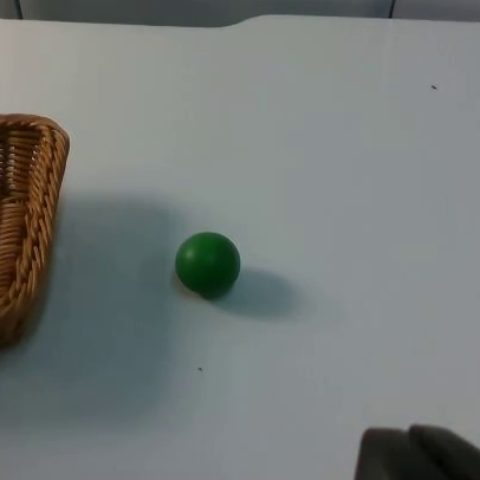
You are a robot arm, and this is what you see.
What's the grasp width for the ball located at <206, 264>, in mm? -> Just about 44 millimeters.
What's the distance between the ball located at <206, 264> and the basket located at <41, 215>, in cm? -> I'd say 11.8 centimeters.
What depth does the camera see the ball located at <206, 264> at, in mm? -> It's 478 millimeters away.
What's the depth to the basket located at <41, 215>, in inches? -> Maybe 19.5 inches.
